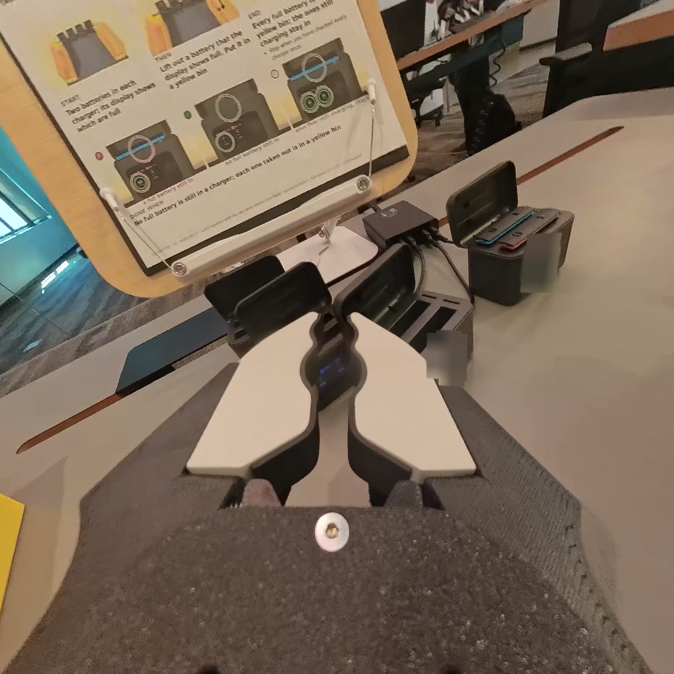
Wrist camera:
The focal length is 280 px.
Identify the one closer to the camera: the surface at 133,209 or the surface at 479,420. surface at 479,420
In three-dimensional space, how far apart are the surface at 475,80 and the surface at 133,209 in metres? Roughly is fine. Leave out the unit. 2.43
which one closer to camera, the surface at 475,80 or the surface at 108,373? surface at 108,373
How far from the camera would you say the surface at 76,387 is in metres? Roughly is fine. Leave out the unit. 0.40
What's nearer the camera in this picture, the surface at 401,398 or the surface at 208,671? surface at 208,671
